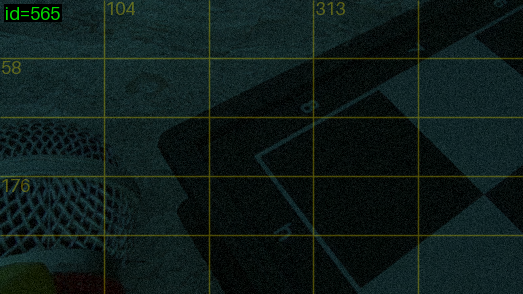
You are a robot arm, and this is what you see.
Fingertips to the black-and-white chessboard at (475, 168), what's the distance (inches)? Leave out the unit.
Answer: 2.3
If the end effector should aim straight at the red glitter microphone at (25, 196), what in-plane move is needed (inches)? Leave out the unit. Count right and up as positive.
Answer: (-2.4, +0.2)
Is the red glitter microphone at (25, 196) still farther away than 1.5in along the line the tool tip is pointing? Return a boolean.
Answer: False
